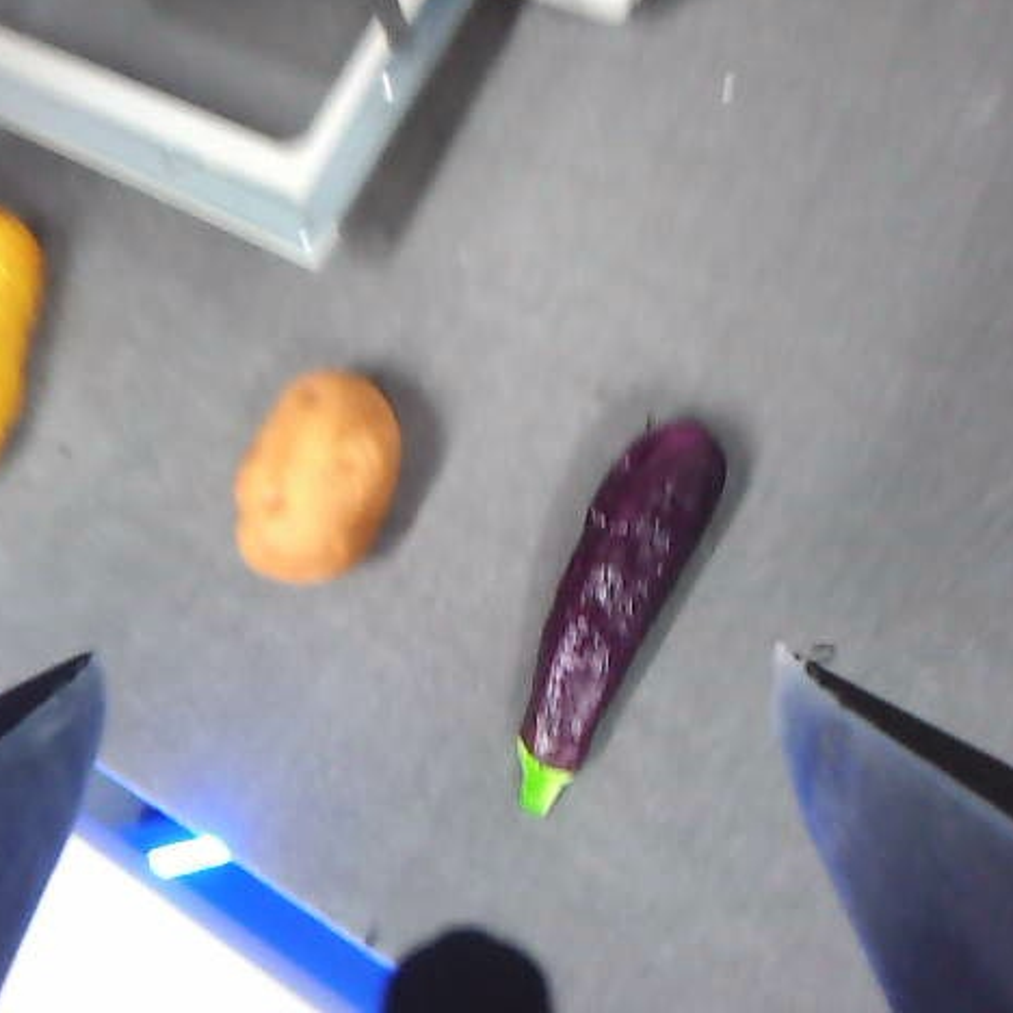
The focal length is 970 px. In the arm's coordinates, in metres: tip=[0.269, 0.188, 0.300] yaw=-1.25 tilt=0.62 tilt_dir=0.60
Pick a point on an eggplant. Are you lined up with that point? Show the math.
Eggplant: at (622, 585)
Going straight down, the gripper lands at: (573, 700)
Error right in the image ≈ 0.020 m
Error up in the image ≈ 0.043 m
Image right, in the arm's axes = (cos(yaw), sin(yaw)) = (cos(-1.25), sin(-1.25)) = (0.315, -0.949)
Image up, in the arm's axes = (-sin(yaw), cos(yaw)) = (0.949, 0.315)
Move = error right × image right + error up × image up = 0.020 × (0.315, -0.949) + 0.043 × (0.949, 0.315) = (0.047, -0.005) m
Target = tip + move = (0.269, 0.188) + (0.047, -0.005) = (0.316, 0.183) m
Distance to move = √(0.047² + (-0.005)²) = 0.047 m
Lined up (within 0.02 m)? 0.047 ≥ 0.02, so no
